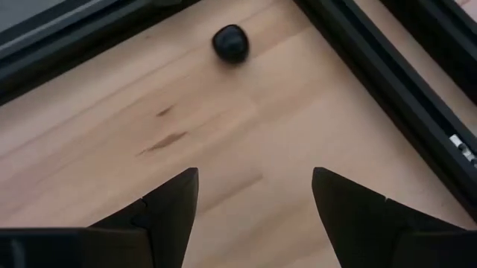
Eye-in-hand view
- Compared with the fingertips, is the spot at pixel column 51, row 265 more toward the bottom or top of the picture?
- The spot at pixel column 51, row 265 is nearer the bottom of the picture than the fingertips.
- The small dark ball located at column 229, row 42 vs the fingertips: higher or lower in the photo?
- The small dark ball located at column 229, row 42 is higher in the photo.
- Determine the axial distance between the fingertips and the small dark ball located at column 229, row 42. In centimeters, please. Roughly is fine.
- 8 centimeters ahead.
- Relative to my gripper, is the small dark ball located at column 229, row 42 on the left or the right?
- Easy: left.
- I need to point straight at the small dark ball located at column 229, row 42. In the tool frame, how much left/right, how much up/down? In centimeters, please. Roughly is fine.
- It's 2 centimeters to the left and 6 centimeters up.
